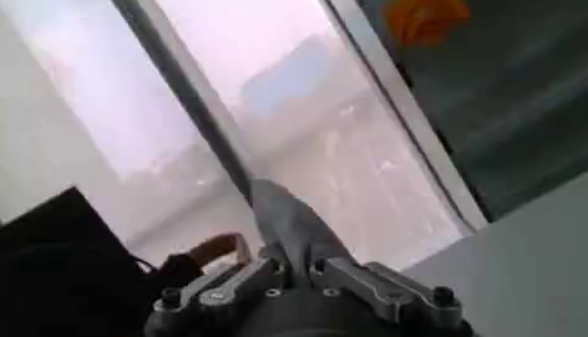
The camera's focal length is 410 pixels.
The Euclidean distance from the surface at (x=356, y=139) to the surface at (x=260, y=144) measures 41 cm.
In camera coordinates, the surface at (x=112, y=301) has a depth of 77 cm.
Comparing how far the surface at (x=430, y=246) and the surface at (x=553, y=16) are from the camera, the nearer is the surface at (x=553, y=16).
